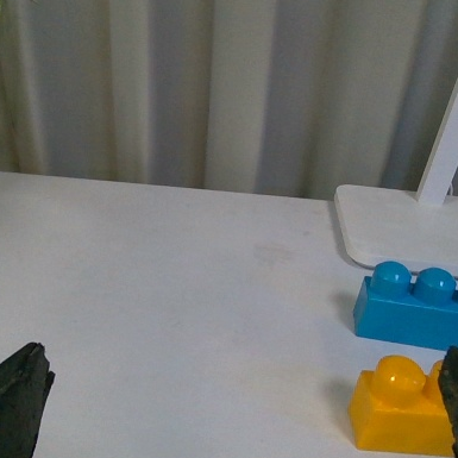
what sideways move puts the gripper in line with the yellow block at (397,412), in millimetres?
105 millimetres right
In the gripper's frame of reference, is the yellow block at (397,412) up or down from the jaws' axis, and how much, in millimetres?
135 millimetres down
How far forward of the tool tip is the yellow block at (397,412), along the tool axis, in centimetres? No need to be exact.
Approx. 11 centimetres
